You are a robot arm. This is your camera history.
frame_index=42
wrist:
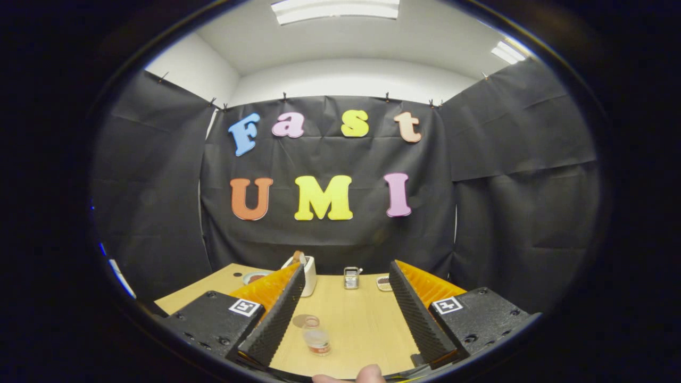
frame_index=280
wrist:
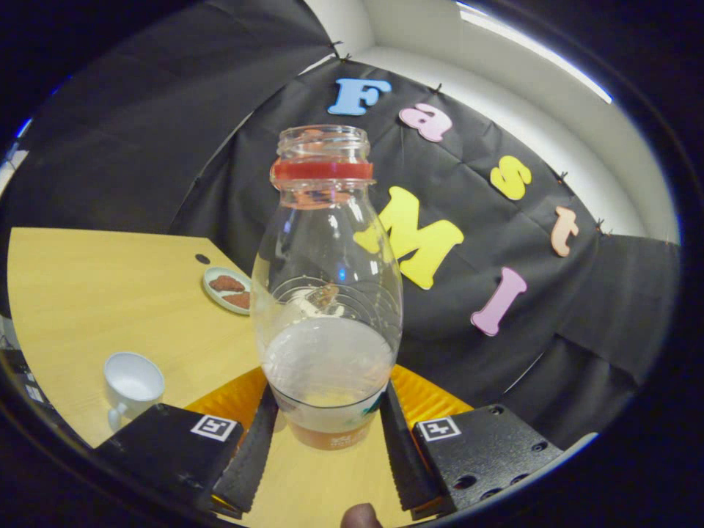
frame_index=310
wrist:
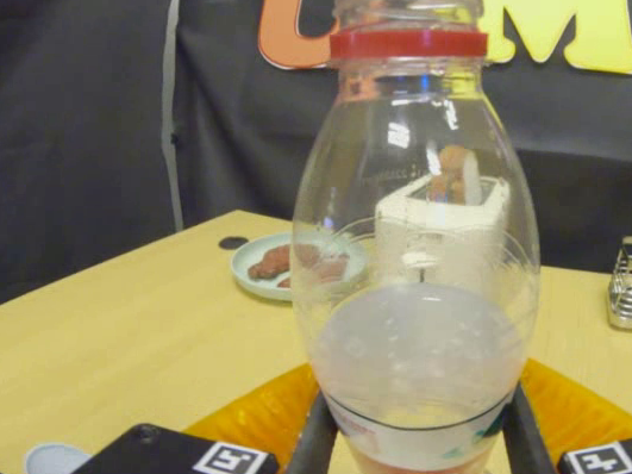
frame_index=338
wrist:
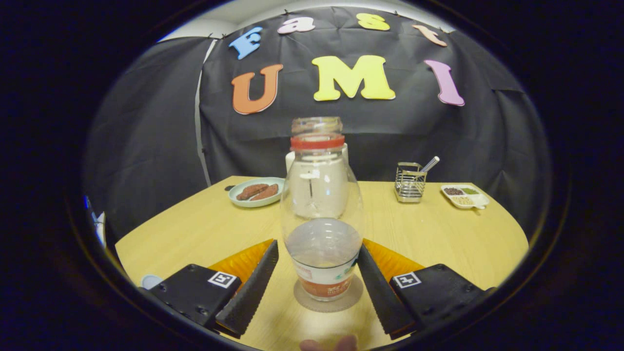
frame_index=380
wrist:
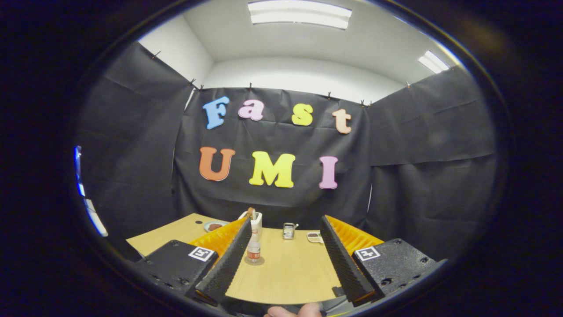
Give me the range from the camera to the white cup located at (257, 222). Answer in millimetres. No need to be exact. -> 765 mm
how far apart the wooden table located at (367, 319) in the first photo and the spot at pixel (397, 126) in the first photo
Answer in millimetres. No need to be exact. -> 1304 mm
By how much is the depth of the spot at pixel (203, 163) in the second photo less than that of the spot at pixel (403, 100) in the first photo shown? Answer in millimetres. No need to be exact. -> 311 mm
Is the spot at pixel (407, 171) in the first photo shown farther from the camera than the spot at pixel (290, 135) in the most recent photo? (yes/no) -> no
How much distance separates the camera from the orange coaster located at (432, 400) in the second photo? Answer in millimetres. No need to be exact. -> 92 mm
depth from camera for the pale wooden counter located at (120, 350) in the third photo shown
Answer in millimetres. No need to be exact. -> 413 mm
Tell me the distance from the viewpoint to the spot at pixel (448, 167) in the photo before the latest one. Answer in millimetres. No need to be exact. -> 518 mm
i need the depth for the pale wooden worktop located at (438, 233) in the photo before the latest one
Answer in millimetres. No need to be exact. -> 239 mm
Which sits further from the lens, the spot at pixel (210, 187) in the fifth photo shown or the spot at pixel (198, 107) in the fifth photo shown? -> the spot at pixel (198, 107) in the fifth photo shown
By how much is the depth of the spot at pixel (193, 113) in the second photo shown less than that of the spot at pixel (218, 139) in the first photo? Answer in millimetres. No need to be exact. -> 503 mm
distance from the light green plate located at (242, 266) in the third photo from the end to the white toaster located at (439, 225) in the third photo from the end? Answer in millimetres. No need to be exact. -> 524 mm
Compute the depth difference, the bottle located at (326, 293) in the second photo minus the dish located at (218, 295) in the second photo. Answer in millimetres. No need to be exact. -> -485 mm
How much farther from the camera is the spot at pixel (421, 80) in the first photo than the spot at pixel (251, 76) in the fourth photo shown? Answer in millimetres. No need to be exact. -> 641 mm
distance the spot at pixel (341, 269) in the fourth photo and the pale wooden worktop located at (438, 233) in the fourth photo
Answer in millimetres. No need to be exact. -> 266 mm
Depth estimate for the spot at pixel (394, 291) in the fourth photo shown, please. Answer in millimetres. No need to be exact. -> 62 mm
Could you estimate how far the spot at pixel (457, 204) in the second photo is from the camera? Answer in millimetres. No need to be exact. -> 885 mm
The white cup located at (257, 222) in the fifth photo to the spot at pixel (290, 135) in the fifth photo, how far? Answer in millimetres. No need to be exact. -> 838 mm
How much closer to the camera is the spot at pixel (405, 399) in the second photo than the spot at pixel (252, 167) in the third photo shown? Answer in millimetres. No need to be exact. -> 817 mm
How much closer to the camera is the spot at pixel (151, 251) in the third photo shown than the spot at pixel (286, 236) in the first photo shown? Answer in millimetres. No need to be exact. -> 304 mm
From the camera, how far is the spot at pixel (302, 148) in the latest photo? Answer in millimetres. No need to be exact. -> 1216 mm
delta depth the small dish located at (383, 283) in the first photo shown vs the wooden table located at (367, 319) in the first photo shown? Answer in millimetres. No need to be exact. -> 260 mm
